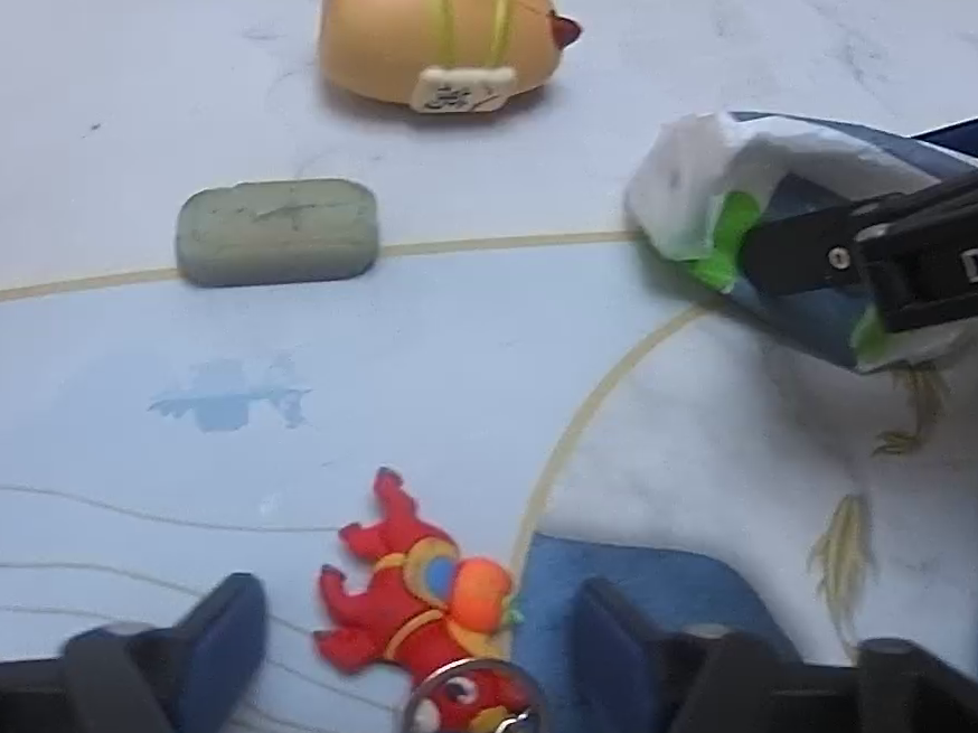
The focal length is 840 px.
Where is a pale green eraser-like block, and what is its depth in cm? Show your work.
Position in the image: (292, 231)
Edge pixels: (176, 237), (376, 226)
Size in pixels = √((376 − 176)² + (237 − 226)²) = 200 px
Physical size ≈ 4.7 cm
Depth = focal length × physical size / size in pixels = 840 × 4.7 / 200 = 19.7 cm
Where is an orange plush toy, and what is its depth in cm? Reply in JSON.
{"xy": [435, 34], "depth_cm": 20.1}
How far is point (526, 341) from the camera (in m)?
0.196
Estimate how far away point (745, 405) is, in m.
0.192
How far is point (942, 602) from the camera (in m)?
0.168
